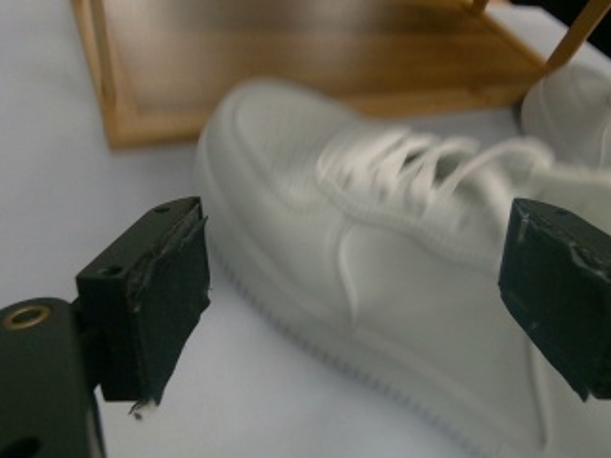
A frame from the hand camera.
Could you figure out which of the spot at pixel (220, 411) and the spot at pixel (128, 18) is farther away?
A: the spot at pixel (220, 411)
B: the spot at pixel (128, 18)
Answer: B
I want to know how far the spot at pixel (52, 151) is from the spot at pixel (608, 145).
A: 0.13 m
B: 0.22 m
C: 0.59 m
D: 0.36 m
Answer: D
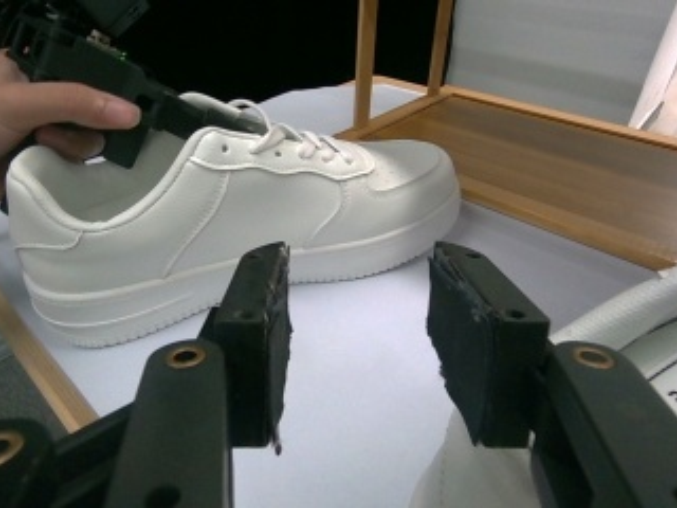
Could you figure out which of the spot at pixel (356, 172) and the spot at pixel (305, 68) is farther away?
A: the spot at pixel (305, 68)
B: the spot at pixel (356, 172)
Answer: A
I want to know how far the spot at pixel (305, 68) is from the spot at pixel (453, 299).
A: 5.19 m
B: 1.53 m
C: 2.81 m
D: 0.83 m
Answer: B
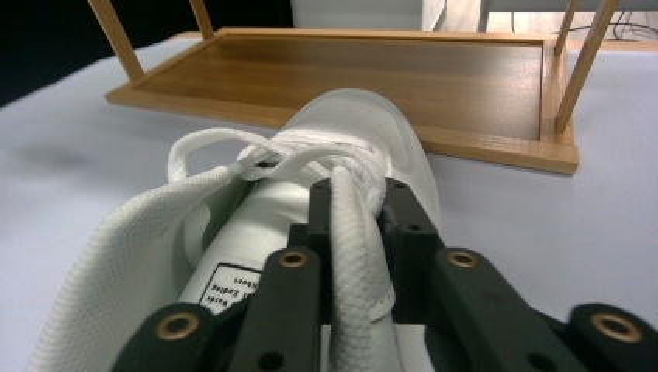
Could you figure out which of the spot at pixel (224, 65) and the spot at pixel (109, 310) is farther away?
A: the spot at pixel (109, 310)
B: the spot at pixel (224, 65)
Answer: B
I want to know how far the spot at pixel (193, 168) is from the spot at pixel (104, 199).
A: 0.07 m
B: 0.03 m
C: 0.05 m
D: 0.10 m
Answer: A
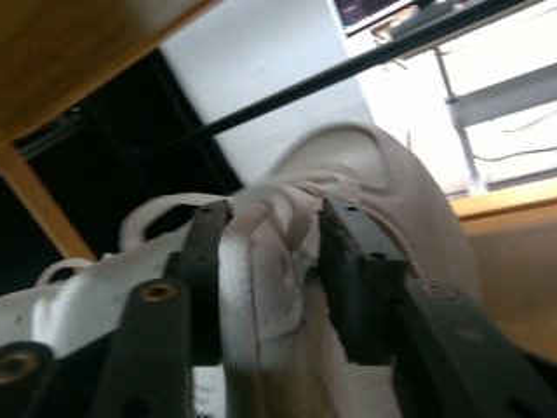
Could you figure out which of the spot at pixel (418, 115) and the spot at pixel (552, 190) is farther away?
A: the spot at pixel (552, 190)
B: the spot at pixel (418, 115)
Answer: B
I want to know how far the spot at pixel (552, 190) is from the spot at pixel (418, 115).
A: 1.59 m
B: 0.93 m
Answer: A
